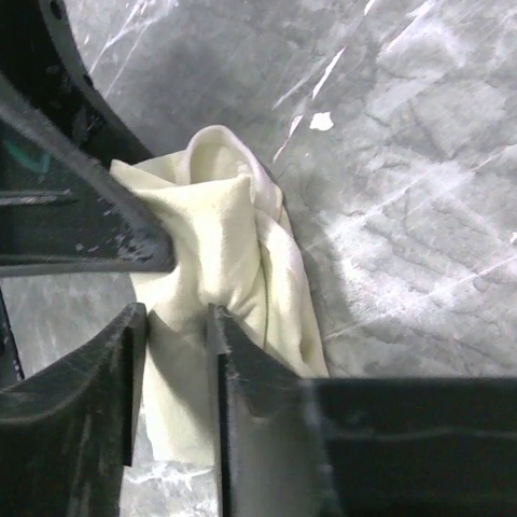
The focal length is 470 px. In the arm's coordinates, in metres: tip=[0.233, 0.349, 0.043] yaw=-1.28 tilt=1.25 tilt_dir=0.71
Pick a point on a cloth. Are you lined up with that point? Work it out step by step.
Cloth: at (206, 187)
Where the gripper would land, going straight down: (179, 314)
Gap right in the image ≈ 0.017 m
Gap up in the image ≈ 0.038 m
Image right, in the arm's axes = (cos(yaw), sin(yaw)) = (cos(-1.28), sin(-1.28)) = (0.287, -0.958)
Image up, in the arm's axes = (-sin(yaw), cos(yaw)) = (0.958, 0.287)
Move = gap right × image right + gap up × image up = 0.017 × (0.287, -0.958) + 0.038 × (0.958, 0.287) = (0.041, -0.005) m
Goal = tip + move = (0.233, 0.349) + (0.041, -0.005) = (0.274, 0.344) m
Distance to move = √(0.041² + (-0.005)²) = 0.041 m
Lined up (within 0.02 m)? 0.041 ≥ 0.02, so no
